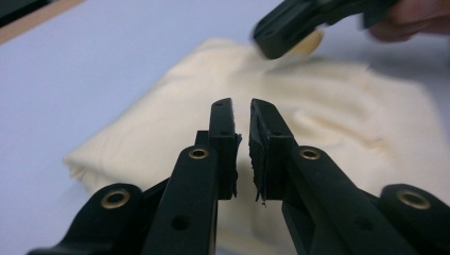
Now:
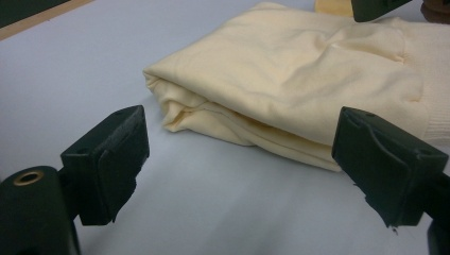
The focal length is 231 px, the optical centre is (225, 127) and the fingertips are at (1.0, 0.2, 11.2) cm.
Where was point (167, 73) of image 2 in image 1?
[91, 165]
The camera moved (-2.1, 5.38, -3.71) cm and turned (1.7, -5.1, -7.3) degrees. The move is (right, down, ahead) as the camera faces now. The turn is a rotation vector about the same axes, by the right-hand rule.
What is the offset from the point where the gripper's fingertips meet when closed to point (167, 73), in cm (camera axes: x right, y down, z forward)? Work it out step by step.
In image 1: (91, 165)
Lens distortion: small
With the camera's turn undone = (91, 165) rotated by (-1.7, 5.1, 7.3) degrees = (113, 155)
Disparity in y = 155 - 73 = 82 px
Pixels from centre = 155 - 127 = 28 px
Depth = (focal length * move down - pixels from centre * move ahead) / disparity = (231 * 5.38 - 28 * (-3.71)) / 82 = (1242.78 - (-103.88)) / 82 = 1346.66 / 82 = 16.4 cm
Right of the camera = (x - centre x) * depth / focal length = (167 - 225) * 16.4 / 231 = -4.1 cm
Down from the camera = (y - centre y) * depth / focal length = (73 - 127) * 16.4 / 231 = -3.8 cm
From the fingertips = (right, down, depth) - fingertips = (-4.1, -3.8, 16.4) - (1.0, 0.2, 11.2) = (-5.1, -4.0, 5.2) cm
Would the fingertips close on that exact spot? no
